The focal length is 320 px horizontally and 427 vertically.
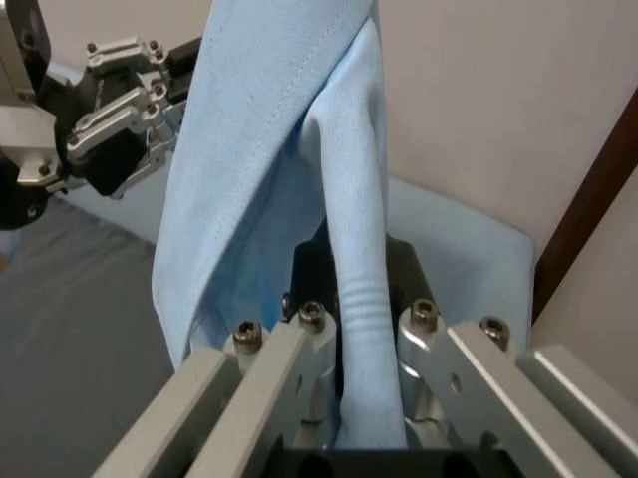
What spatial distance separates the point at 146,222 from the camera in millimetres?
935

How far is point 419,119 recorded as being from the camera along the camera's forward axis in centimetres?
67.3

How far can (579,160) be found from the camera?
23.13 inches

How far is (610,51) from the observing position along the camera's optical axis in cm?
50.6

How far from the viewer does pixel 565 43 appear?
1.720 feet

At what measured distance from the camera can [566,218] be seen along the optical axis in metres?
0.63

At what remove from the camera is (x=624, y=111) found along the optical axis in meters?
0.53

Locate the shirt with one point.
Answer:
(269, 119)

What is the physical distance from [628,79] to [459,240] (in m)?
0.34

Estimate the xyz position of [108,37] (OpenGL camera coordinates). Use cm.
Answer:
(-56.8, 42.1, -87.5)

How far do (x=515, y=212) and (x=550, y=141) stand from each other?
0.412ft

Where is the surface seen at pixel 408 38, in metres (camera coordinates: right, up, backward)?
(0.179, 0.293, -0.616)

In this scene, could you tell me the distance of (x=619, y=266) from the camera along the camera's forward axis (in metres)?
0.62

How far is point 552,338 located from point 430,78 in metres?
0.53

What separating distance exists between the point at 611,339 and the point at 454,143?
1.534 ft
